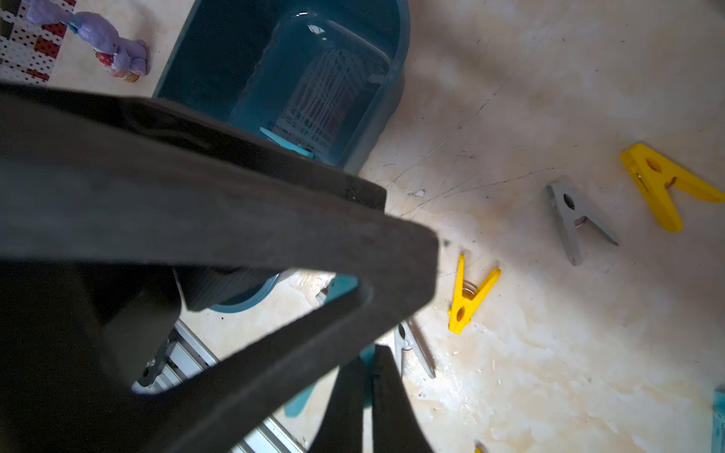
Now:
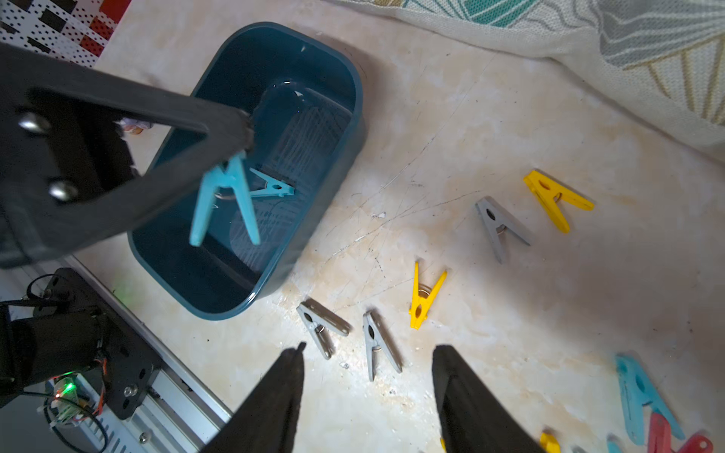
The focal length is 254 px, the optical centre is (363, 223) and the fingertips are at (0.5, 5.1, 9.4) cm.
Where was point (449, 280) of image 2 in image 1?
[501, 279]
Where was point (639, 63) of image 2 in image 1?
out of view
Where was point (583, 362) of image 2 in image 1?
[667, 392]
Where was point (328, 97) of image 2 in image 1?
[356, 34]
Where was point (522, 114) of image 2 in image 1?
[630, 61]
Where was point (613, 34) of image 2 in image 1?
out of view
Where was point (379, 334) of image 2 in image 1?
[410, 334]
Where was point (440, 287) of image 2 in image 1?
[490, 287]
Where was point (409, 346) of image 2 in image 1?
[444, 349]
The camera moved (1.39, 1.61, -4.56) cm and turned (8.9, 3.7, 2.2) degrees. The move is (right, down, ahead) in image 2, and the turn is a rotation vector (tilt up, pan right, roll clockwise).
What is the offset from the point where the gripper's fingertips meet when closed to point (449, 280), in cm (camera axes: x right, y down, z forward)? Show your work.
Same point in image 1: (501, 279)
Lens distortion: small
With the camera's turn undone = (501, 279) rotated by (-8.9, -3.7, -2.2) degrees = (489, 314)
Shift in x = 489 - 449 = 40 px
Pixels from centre = 489 - 363 = 126 px
Depth = (focal length * move right - pixels from centre * move ahead) / shift = (254 * 1.39 - 126 * (-4.56)) / 40 = (353.06 - (-574.56)) / 40 = 927.62 / 40 = 23.2 cm
Right of the camera: about 7.8 cm
Down from the camera: about 4.8 cm
Offset = (right, down, depth) - fingertips = (7.8, 4.8, 23.2) - (0.5, 5.1, 9.4) = (7.3, -0.3, 13.8) cm
Is that point where the fingertips would close? no
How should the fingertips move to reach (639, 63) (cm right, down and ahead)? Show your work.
Same point in image 1: out of view, so can't triangulate
Estimated depth: about 14.8 cm
Right of the camera: about 16.2 cm
Down from the camera: about -8.8 cm
Offset = (right, down, depth) - fingertips = (16.2, -8.8, 14.8) - (0.5, 5.1, 9.4) = (15.7, -13.9, 5.4) cm
Is that point where the fingertips would close? no
